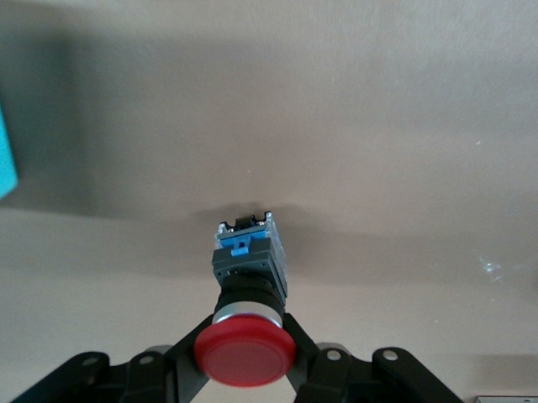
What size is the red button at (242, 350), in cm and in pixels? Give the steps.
Actual span ≈ 3.8 cm
Opposite edges: (194, 350), (294, 350)
Span in pixels = 294 - 194 = 100 px
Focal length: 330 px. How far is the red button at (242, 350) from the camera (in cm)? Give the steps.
Distance from the camera = focal length * actual span / span in pixels = 330 * 3.8 / 100 = 12.5 cm
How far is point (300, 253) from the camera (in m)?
0.21
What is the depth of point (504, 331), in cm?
23.7
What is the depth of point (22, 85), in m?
0.17
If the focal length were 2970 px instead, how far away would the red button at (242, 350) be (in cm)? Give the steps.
Distance from the camera = focal length * actual span / span in pixels = 2970 * 3.8 / 100 = 112.9 cm
